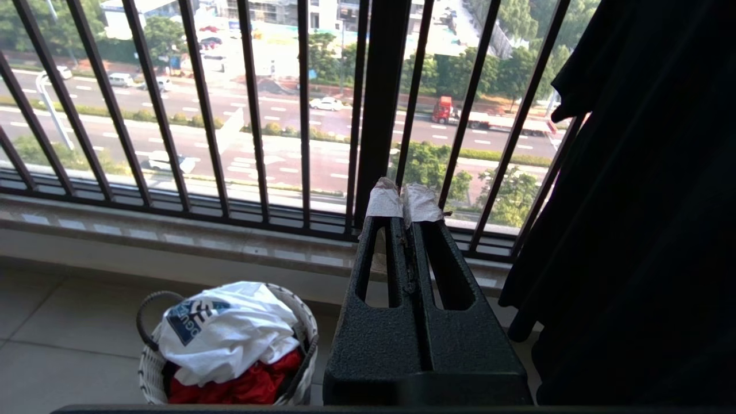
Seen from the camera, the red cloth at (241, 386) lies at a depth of 30 inches.
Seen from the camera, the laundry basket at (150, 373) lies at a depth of 32 inches.
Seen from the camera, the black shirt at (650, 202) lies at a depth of 16 inches.
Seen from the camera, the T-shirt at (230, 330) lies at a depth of 30 inches.
